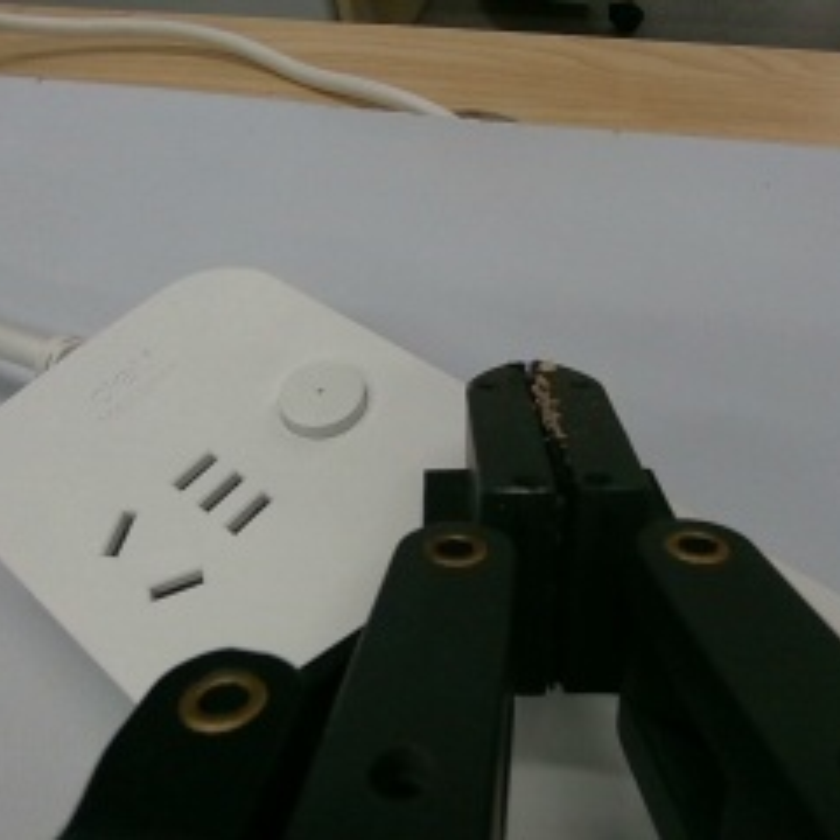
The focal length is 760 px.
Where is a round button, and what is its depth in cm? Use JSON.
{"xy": [320, 400], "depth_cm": 12.2}
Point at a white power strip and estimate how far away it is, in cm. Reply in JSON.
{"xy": [187, 484], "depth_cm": 11.6}
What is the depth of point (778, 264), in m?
0.19
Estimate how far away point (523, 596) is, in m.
0.08
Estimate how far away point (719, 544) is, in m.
0.07
